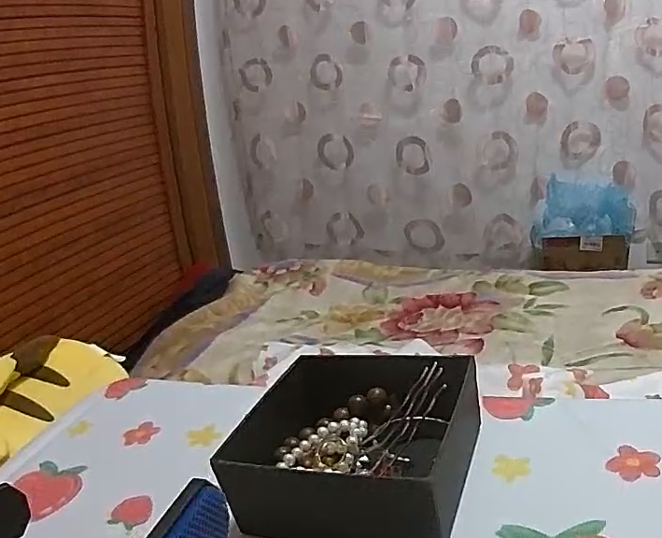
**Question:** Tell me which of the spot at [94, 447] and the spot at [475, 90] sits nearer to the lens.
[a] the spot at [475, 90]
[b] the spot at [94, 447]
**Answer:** b

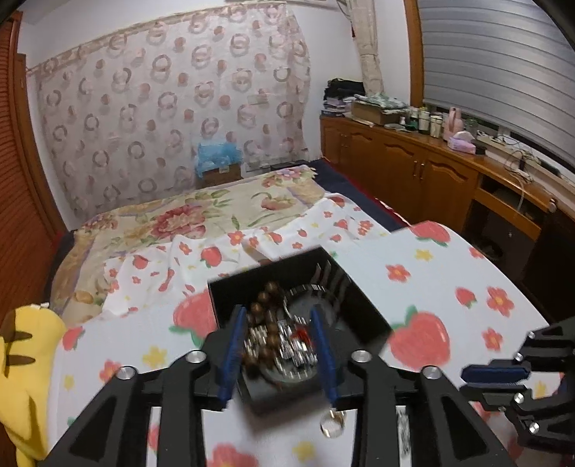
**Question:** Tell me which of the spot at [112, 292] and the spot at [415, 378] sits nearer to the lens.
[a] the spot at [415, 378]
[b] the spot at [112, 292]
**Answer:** a

